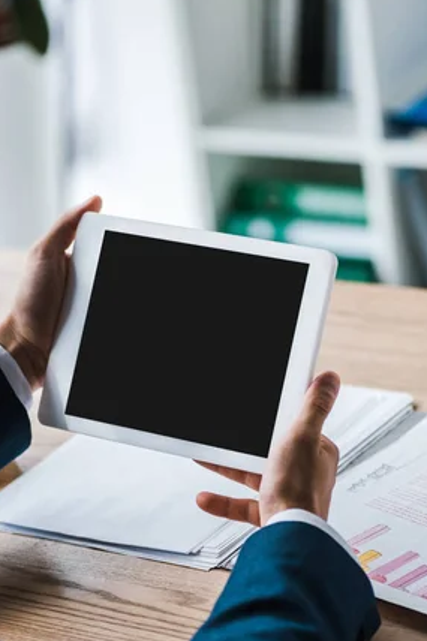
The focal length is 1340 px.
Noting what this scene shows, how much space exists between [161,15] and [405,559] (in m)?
1.83

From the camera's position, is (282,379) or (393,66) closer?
(282,379)

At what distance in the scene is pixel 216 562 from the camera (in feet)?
3.74

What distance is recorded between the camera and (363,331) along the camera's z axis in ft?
5.10

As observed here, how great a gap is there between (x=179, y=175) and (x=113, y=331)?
1.68 metres

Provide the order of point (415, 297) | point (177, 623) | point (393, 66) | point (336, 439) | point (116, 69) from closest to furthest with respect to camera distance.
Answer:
point (177, 623), point (336, 439), point (415, 297), point (393, 66), point (116, 69)

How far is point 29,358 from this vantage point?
1319 millimetres

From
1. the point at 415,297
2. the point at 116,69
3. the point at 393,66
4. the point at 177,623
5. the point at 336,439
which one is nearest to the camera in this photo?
the point at 177,623

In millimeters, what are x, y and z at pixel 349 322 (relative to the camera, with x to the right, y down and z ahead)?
(161, 3, 1577)

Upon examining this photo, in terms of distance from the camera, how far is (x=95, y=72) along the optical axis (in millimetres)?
3330

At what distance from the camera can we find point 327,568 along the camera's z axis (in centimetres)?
98

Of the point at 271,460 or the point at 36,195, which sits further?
the point at 36,195

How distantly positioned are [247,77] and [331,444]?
192cm

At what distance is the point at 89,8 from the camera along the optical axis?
3.24 meters

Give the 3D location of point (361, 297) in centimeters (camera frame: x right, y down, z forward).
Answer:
(18, -3, 164)

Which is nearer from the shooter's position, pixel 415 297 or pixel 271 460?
pixel 271 460

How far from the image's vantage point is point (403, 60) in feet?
8.62

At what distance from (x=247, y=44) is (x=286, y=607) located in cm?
211

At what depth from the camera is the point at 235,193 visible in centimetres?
295

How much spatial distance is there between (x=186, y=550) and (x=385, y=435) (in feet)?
0.89

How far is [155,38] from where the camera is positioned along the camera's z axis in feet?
9.12

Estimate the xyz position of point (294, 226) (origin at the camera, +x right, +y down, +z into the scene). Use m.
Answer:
(0.17, -0.20, 2.80)

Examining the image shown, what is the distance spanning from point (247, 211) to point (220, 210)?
0.06 meters
